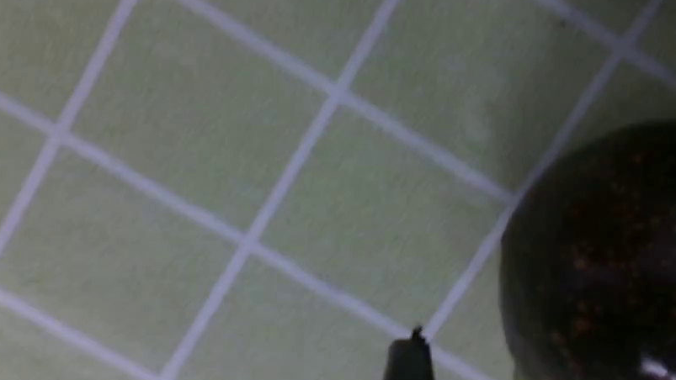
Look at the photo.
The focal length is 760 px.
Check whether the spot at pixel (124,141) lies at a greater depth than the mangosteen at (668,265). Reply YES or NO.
YES

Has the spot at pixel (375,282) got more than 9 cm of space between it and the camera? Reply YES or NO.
YES

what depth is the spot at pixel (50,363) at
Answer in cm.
18.4 cm

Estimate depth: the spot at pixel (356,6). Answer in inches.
6.6 in

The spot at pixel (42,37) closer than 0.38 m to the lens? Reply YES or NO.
YES

